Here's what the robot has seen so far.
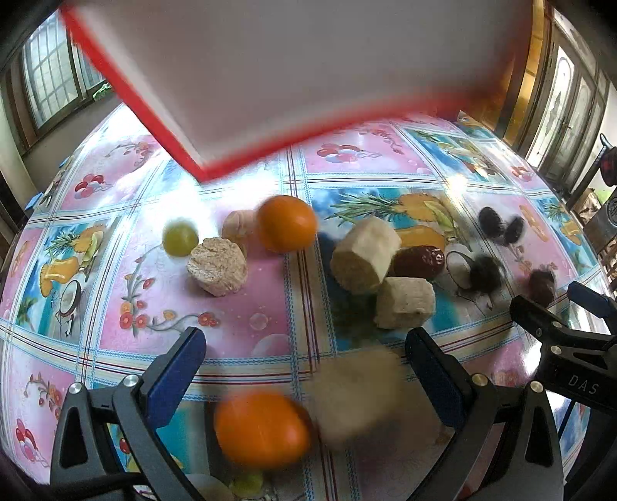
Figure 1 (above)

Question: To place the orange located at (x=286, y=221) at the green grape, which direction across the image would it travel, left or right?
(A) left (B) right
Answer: A

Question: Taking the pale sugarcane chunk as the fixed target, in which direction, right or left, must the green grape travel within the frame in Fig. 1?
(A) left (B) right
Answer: B

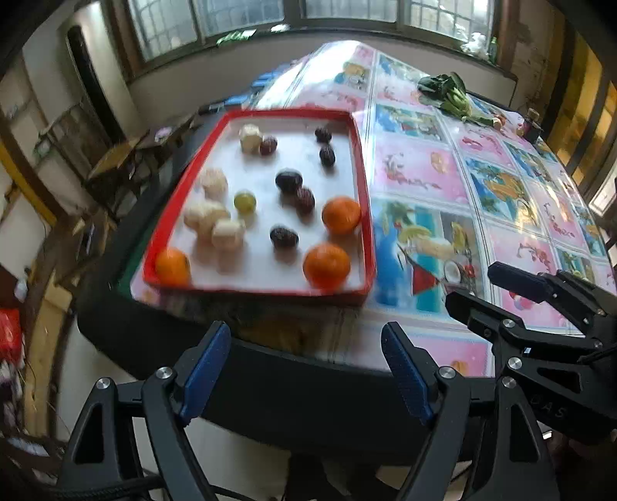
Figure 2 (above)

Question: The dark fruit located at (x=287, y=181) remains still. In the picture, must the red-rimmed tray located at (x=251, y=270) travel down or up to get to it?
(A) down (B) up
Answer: B

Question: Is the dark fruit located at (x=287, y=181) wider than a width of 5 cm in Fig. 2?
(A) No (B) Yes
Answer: A

